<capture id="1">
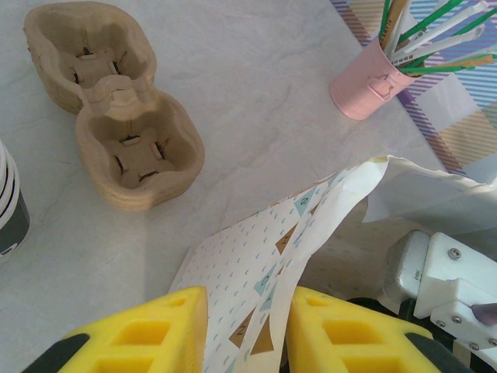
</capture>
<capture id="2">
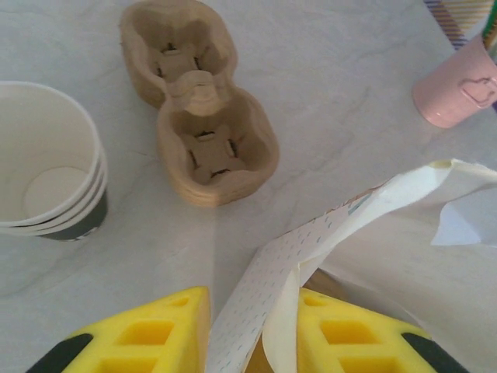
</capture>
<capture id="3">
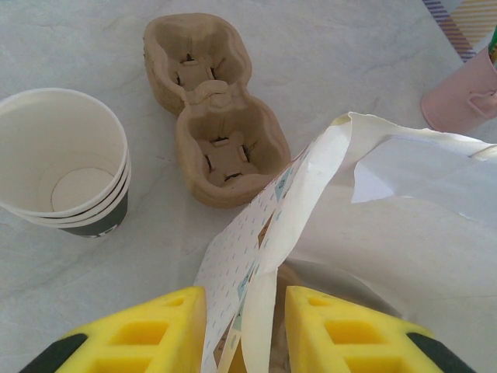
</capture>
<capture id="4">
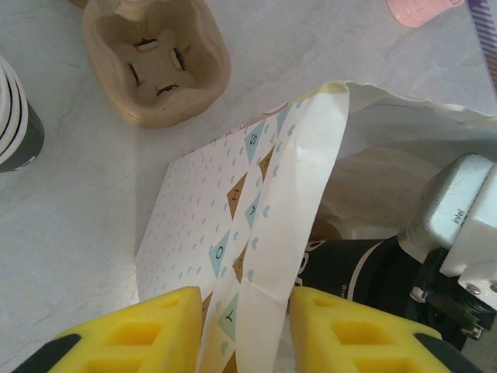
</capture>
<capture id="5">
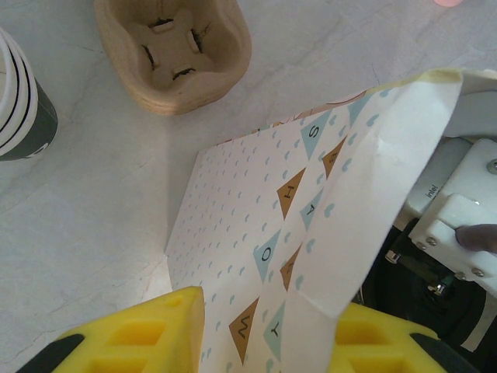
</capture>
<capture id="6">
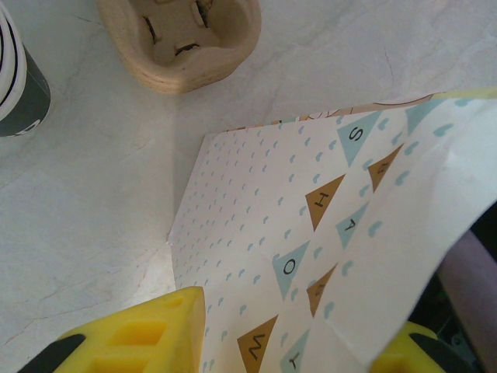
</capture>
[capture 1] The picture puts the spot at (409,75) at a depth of forty-four centimetres.
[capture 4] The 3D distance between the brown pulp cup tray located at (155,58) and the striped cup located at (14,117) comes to fourteen centimetres.
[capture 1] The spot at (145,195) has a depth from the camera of twenty-seven centimetres.
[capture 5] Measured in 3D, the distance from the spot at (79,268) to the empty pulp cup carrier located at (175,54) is twenty-one centimetres.
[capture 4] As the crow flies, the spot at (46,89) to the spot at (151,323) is twenty-nine centimetres.
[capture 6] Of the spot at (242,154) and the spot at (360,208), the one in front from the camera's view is the spot at (360,208).
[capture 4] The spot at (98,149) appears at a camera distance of thirty centimetres.
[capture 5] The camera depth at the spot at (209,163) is twenty-five centimetres.
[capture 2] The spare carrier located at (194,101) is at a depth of twenty-eight centimetres.
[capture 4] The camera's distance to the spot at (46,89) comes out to twenty-eight centimetres.
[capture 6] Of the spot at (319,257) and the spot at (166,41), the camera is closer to the spot at (319,257).
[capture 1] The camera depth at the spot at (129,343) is seven centimetres.
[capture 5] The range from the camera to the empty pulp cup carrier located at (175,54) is twenty-six centimetres.
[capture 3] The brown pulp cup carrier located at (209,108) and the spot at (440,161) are twenty-three centimetres apart.
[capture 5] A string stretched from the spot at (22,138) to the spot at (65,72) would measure twelve centimetres.
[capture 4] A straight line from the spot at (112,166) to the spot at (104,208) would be four centimetres long.
